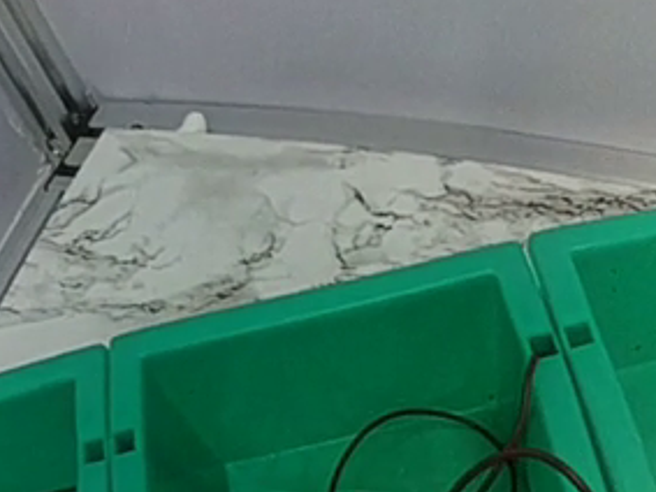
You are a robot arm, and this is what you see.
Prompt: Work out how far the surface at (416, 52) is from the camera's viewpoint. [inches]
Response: 13.9

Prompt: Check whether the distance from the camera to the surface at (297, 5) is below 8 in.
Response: No

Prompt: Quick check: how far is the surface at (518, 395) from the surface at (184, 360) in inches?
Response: 3.8

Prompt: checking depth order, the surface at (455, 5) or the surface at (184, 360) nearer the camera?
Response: surface at (184, 360)

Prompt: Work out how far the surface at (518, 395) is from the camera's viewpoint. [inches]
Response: 8.6

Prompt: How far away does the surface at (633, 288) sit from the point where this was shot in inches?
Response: 8.8

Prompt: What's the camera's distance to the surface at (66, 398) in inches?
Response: 8.7

